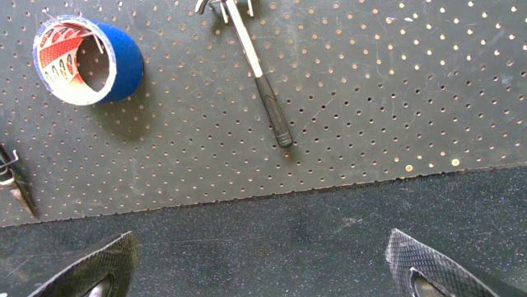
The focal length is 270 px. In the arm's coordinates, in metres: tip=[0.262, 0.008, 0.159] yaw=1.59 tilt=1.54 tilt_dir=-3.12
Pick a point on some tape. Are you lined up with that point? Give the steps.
Tape: at (61, 36)
Where the gripper would land if lowered straight down: below the picture
Offset right in the picture ≈ -0.204 m
Offset up in the picture ≈ 0.230 m
Picture right, in the arm's axes = (cos(yaw), sin(yaw)) = (cos(1.59), sin(1.59)) = (-0.019, 1.000)
Picture up, in the arm's axes = (-sin(yaw), cos(yaw)) = (-1.000, -0.019)
Move = offset right × picture right + offset up × picture up = -0.204 × (-0.019, 1.000) + 0.230 × (-1.000, -0.019) = (-0.226, -0.208) m
New position = tip + move = (0.262, 0.008) + (-0.226, -0.208) = (0.036, -0.200) m
Length of the move = √((-0.226)² + (-0.208)²) = 0.307 m
Lined up (within 0.02 m)? 0.307 ≥ 0.02, so no
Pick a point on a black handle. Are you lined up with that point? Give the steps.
Black handle: at (282, 134)
Where the gripper would land if lowered straight down: below the picture
Offset right in the picture ≈ 0.006 m
Offset up in the picture ≈ 0.217 m
Picture right, in the arm's axes = (cos(yaw), sin(yaw)) = (cos(1.59), sin(1.59)) = (-0.019, 1.000)
Picture up, in the arm's axes = (-sin(yaw), cos(yaw)) = (-1.000, -0.019)
Move = offset right × picture right + offset up × picture up = 0.006 × (-0.019, 1.000) + 0.217 × (-1.000, -0.019) = (-0.217, 0.002) m
New position = tip + move = (0.262, 0.008) + (-0.217, 0.002) = (0.045, 0.010) m
Length of the move = √((-0.217)² + 0.002²) = 0.217 m
Lined up (within 0.02 m)? 0.217 ≥ 0.02, so no
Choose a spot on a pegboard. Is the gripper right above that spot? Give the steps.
Pegboard: at (396, 74)
Where the gripper would land if lowered straight down: below the picture
Offset right in the picture ≈ 0.138 m
Offset up in the picture ≈ 0.221 m
Picture right, in the arm's axes = (cos(yaw), sin(yaw)) = (cos(1.59), sin(1.59)) = (-0.019, 1.000)
Picture up, in the arm's axes = (-sin(yaw), cos(yaw)) = (-1.000, -0.019)
Move = offset right × picture right + offset up × picture up = 0.138 × (-0.019, 1.000) + 0.221 × (-1.000, -0.019) = (-0.224, 0.134) m
New position = tip + move = (0.262, 0.008) + (-0.224, 0.134) = (0.038, 0.142) m
Length of the move = √((-0.224)² + 0.134²) = 0.261 m
Lined up (within 0.02 m)? 0.261 ≥ 0.02, so no
